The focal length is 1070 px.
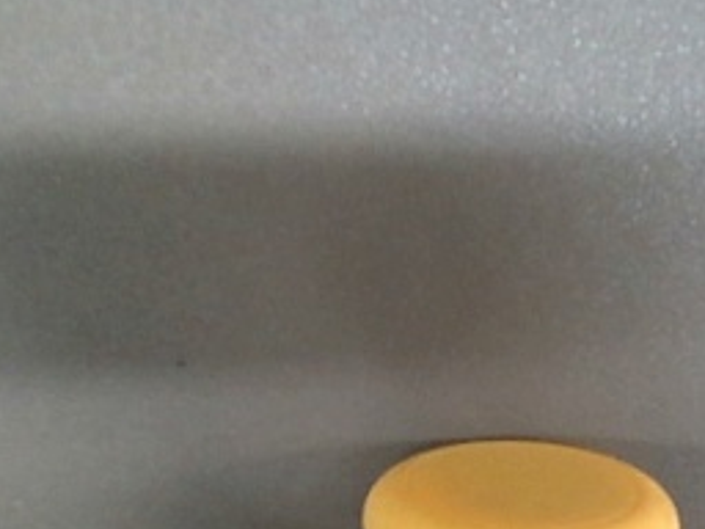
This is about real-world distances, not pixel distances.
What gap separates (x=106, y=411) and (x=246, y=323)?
22 mm

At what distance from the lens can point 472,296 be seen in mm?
141

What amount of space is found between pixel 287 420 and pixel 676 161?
2.43 inches

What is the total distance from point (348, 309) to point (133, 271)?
1.09 inches

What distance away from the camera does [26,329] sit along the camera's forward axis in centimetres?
14.8

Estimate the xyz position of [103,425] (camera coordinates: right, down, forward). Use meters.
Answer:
(-0.032, 0.022, 0.148)

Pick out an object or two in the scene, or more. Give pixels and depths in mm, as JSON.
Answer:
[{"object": "button", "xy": [516, 516], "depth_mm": 127}]

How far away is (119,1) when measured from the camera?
5.61 inches

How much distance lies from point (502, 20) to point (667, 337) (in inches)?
1.80

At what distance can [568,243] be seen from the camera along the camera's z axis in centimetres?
13.9

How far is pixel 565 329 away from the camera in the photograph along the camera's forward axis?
0.460 ft

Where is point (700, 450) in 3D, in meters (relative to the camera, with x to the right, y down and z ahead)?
(0.047, 0.025, 0.140)

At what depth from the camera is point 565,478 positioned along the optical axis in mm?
134

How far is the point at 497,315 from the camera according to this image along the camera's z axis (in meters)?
0.141

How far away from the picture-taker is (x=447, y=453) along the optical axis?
5.53 inches
